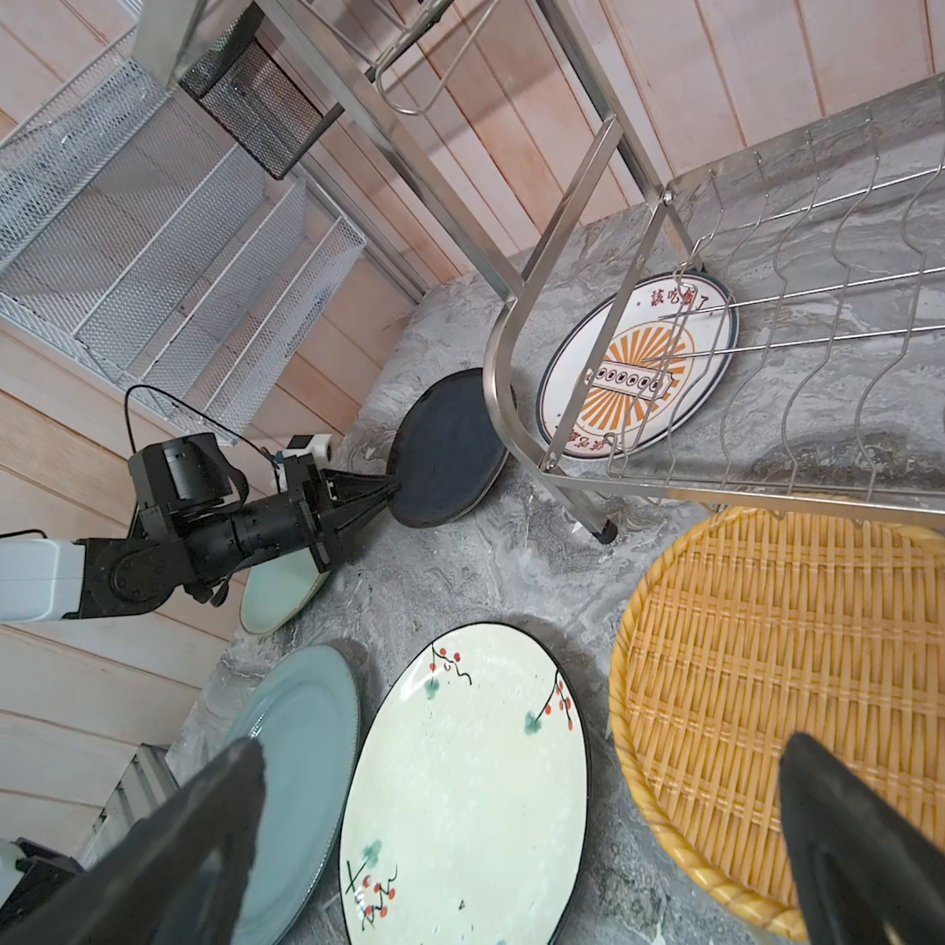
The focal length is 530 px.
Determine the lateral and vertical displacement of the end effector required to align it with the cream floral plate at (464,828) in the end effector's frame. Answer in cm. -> left 3.0 cm, then down 23.8 cm
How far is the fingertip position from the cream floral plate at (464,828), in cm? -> 27.3 cm
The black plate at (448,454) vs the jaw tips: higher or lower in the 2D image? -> higher
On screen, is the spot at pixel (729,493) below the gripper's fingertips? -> no
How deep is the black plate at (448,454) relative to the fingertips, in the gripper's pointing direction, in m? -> 0.418 m
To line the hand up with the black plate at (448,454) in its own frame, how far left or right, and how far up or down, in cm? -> left 6.6 cm, then down 14.4 cm
